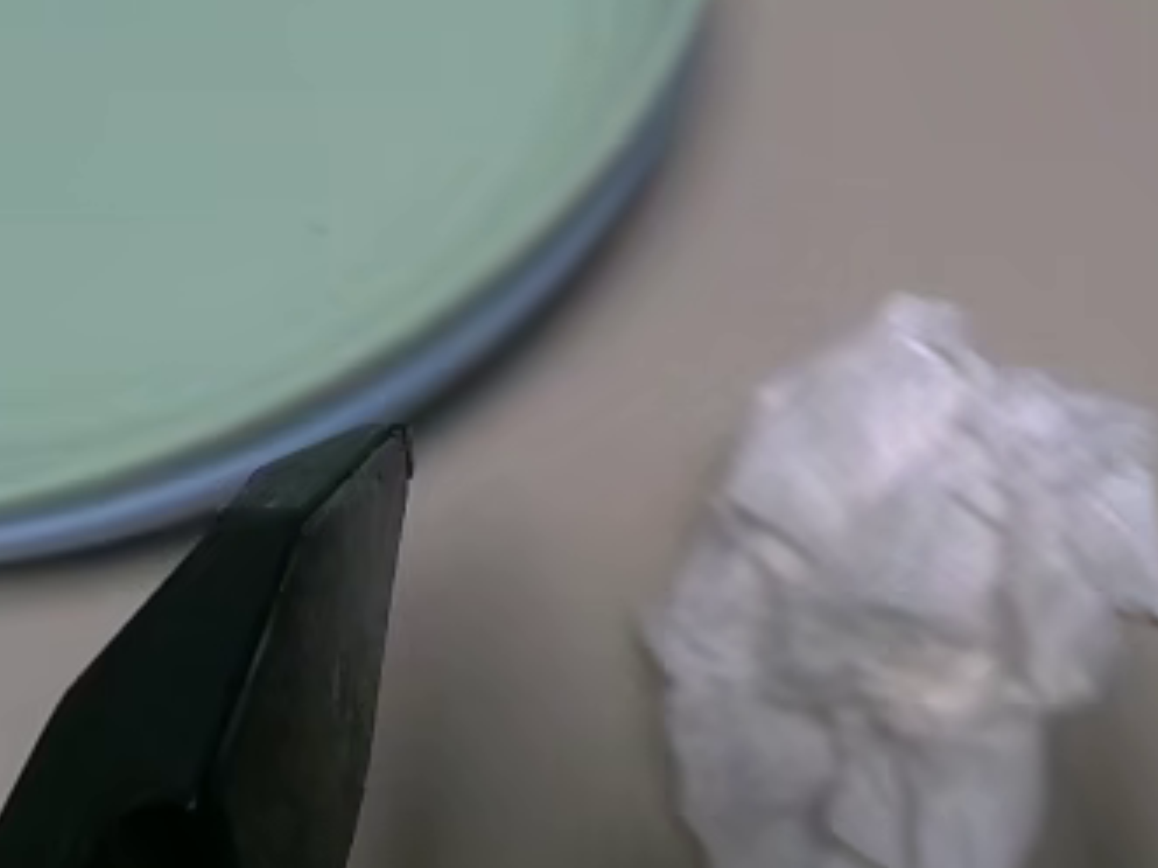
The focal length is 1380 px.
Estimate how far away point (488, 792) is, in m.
0.156
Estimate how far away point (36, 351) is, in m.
0.179
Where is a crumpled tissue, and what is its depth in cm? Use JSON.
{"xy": [928, 642], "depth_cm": 14.6}
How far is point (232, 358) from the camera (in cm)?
17.6
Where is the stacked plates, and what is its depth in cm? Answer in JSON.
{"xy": [75, 103], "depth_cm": 20.7}
